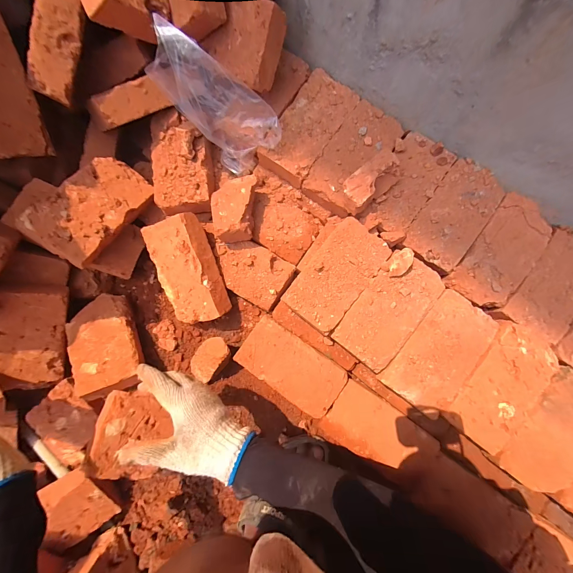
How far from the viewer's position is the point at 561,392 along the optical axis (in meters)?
0.45

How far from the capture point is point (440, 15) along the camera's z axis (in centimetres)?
37.0

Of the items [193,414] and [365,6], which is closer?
[193,414]

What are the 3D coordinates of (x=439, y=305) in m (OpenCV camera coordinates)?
(0.267, 0.035, 0.479)

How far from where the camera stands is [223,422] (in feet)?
1.13

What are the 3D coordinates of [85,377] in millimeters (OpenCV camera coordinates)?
(-348, 160, 476)

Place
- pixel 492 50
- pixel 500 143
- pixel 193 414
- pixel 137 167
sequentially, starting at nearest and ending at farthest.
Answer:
pixel 193 414
pixel 492 50
pixel 500 143
pixel 137 167

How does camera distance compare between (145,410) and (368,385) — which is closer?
(145,410)

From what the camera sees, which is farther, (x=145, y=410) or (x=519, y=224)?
(x=519, y=224)

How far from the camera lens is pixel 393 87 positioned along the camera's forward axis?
49.1cm

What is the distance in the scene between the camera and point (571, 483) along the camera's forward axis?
1.405 ft

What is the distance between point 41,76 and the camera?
41.8cm

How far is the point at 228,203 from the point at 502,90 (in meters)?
0.45

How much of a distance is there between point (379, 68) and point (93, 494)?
87.8 cm

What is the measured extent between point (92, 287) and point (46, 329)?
0.351 feet

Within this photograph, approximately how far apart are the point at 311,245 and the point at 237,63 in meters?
0.32

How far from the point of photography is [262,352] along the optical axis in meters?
0.52

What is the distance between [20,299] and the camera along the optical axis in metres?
0.47

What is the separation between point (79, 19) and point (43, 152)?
206 mm

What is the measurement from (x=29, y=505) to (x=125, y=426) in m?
0.11

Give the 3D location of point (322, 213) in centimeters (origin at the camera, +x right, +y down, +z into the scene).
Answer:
(7.3, -14.4, 56.2)

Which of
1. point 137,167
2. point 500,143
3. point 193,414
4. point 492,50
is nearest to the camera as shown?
point 193,414

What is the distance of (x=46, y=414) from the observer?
51.6 cm
